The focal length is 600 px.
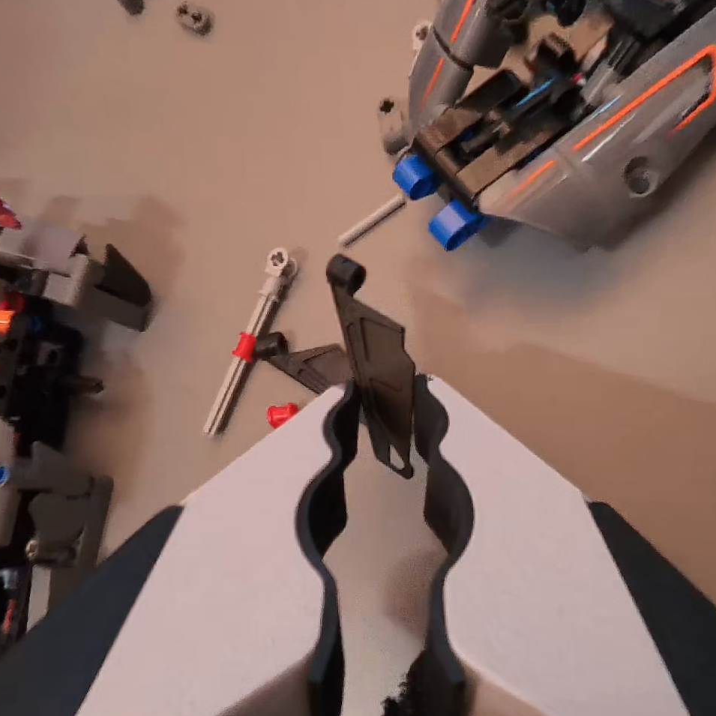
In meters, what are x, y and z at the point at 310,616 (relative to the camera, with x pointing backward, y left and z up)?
(-0.072, 0.006, -0.033)

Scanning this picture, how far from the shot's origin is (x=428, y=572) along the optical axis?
0.16 meters

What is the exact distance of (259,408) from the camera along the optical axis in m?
0.20

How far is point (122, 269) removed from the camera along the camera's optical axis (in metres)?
0.21

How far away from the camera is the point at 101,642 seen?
69 millimetres

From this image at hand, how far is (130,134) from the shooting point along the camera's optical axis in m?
0.25

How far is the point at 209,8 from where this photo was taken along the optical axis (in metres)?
0.25

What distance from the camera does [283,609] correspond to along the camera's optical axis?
7.3 centimetres

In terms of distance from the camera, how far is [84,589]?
0.08 m

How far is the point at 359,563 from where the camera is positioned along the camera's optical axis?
171mm

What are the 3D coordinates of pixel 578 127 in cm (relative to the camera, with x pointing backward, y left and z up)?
(-15.2, -5.3, 5.2)
